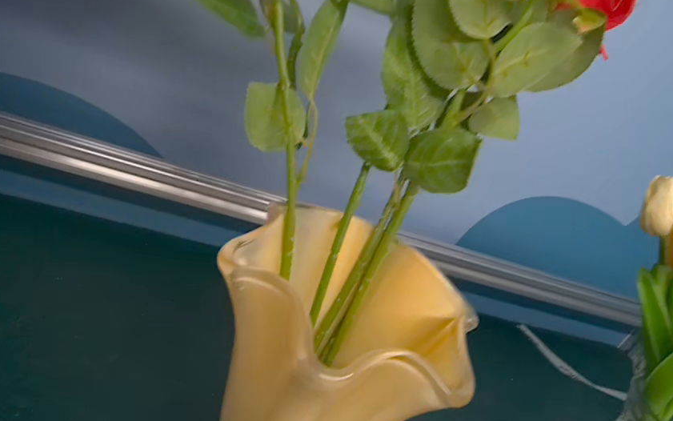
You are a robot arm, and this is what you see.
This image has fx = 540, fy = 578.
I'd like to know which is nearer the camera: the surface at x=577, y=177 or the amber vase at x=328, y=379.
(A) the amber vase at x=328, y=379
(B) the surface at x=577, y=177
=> (A)
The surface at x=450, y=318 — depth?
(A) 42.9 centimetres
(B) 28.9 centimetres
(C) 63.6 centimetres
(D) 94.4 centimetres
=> (B)
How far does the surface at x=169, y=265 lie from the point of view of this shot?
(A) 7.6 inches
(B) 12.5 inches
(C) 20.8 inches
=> (C)
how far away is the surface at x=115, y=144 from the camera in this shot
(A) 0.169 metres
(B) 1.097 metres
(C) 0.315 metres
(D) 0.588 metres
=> (D)
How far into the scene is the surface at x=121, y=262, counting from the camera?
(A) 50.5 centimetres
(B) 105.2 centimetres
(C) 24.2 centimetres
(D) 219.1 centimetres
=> (A)
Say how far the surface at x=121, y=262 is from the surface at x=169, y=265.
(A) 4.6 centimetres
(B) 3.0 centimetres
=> (A)
